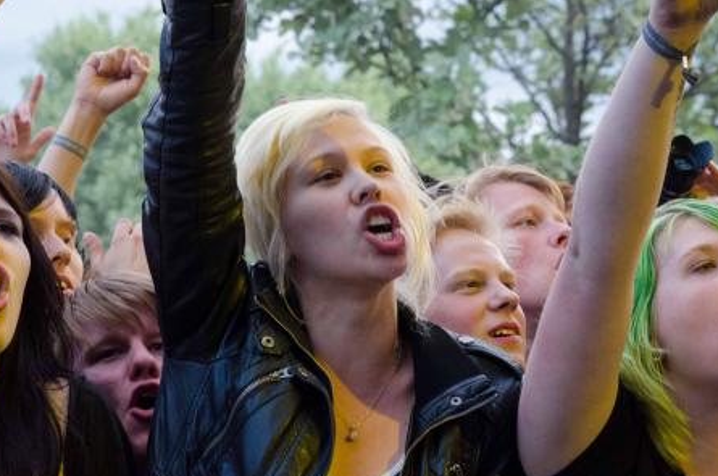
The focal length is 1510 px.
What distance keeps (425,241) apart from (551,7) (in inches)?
227

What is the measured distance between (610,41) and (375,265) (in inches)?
238

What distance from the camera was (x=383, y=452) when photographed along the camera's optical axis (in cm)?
272

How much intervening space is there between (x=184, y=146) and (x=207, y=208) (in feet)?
0.40

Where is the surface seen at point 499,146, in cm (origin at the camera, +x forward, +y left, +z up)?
(829, -78, 51)

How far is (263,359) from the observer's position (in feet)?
8.90

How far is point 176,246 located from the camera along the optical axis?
2686 mm

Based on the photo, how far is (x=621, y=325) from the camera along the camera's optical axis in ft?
8.31

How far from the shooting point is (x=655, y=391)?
2.80 meters

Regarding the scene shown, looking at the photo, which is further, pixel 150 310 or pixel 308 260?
pixel 150 310

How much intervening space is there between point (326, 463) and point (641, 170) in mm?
740

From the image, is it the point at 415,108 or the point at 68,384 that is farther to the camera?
the point at 415,108

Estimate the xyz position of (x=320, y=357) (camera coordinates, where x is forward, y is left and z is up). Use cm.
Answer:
(287, 7, -23)

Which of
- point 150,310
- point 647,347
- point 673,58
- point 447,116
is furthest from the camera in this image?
point 447,116

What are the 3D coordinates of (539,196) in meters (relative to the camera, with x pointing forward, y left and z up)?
(4.43, -0.53, 0.12)

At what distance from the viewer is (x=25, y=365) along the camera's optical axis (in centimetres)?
291

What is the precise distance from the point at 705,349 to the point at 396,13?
5423mm

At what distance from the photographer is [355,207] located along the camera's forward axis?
2857 millimetres

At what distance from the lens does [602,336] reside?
2.52m

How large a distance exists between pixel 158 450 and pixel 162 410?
0.25ft

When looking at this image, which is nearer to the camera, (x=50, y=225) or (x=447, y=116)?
(x=50, y=225)

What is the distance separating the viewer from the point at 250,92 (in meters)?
23.6

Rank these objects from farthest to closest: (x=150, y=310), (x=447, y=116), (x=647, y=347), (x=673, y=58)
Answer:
(x=447, y=116), (x=150, y=310), (x=647, y=347), (x=673, y=58)
